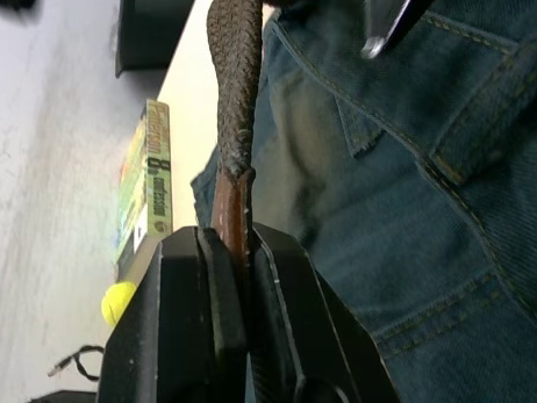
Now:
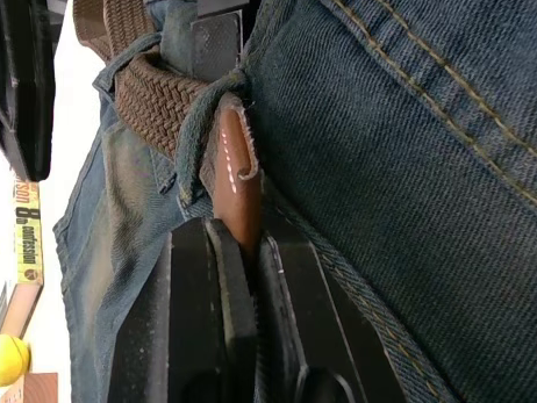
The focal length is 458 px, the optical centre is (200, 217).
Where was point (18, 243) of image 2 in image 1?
[148, 193]
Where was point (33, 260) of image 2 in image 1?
[162, 212]
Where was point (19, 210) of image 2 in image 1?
[150, 161]
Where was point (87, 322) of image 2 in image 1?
hidden
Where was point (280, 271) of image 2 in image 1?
on the gripper
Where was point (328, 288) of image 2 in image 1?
on the gripper
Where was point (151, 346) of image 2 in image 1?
on the gripper
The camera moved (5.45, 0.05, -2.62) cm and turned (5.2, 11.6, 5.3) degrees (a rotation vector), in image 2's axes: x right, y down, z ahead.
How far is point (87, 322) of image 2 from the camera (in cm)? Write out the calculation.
Match in image 1: hidden, so can't triangulate
Estimated depth ~ 38.8 cm
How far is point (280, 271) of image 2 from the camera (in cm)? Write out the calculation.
Match in image 1: it moves with the camera, so can't triangulate
Estimated depth ~ 7.0 cm
